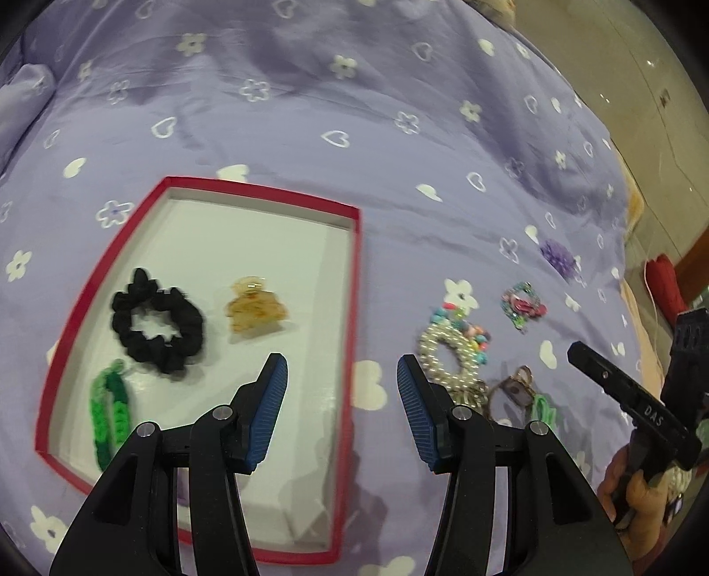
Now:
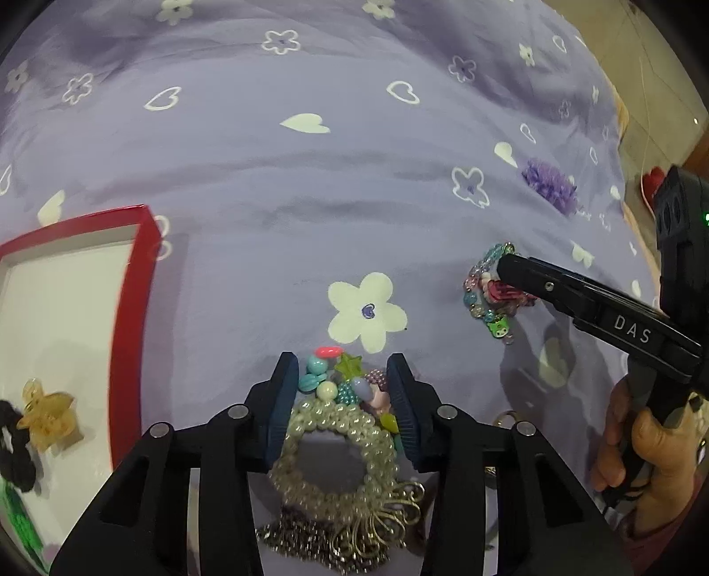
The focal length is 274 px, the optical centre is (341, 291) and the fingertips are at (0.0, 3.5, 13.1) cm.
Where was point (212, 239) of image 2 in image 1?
[386, 241]
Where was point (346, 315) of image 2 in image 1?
[452, 295]
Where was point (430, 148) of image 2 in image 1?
[490, 223]
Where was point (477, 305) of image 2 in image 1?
[508, 309]
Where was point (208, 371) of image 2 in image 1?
[390, 305]
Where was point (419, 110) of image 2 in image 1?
[485, 196]
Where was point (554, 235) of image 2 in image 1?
[555, 289]
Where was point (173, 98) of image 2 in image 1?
[344, 141]
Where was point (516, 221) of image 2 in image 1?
[533, 275]
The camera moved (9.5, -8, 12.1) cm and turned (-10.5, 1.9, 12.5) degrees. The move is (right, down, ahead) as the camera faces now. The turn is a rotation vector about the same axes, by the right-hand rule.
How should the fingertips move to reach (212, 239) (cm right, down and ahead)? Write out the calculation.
Same point in image 1: (386, 241)
Lens distortion: too large to triangulate
Depth by eye ≈ 14.4 cm
Right of the camera ≈ -7.5 cm
Down from the camera ≈ -3.0 cm
Offset = (right, down, depth) − fingertips = (-7.5, -3.0, 14.4) − (0.0, 3.5, 13.1) = (-7.5, -6.5, 1.3) cm
Between the fingers? no
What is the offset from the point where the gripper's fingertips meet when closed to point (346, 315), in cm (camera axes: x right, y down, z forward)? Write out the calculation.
Same point in image 1: (452, 295)
Lens distortion: small
Corrected for the turn = (452, 295) rotated by (10.5, -1.9, -12.5) degrees = (437, 221)
Disparity in y = 221 − 315 = -94 px
Pixels from centre = 221 − 291 = -70 px
Depth = (focal length × move down − pixels from centre × move ahead) ÷ disparity = (274 × (-8) − (-70) × 12.1) ÷ (-94) = (-2192 − (-847)) ÷ (-94) = -1345 ÷ (-94) = 14.3 cm
Right of the camera = (x − centre x) × depth ÷ focal length = (346 − 341) × 14.3 ÷ 274 = 0.3 cm
Down from the camera = (y − centre y) × depth ÷ focal length = (315 − 291) × 14.3 ÷ 274 = 1.3 cm
Offset = (right, down, depth) − fingertips = (0.3, 1.3, 14.3) − (0.0, 3.5, 13.1) = (0.3, -2.2, 1.2) cm
Between the fingers? no
